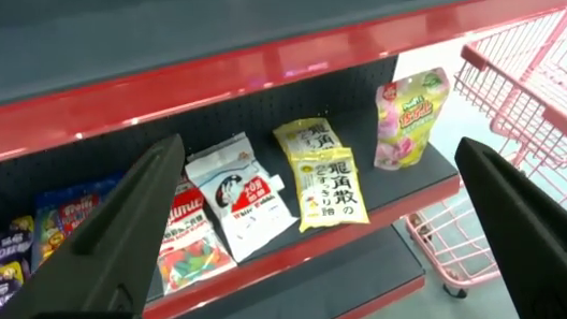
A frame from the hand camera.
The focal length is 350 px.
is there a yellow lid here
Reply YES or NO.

NO

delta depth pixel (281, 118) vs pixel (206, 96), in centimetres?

48.8 cm, approximately.

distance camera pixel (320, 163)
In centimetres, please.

Roughly 73.5 cm from the viewpoint.

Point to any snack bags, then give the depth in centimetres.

(274, 197), 66.8 cm

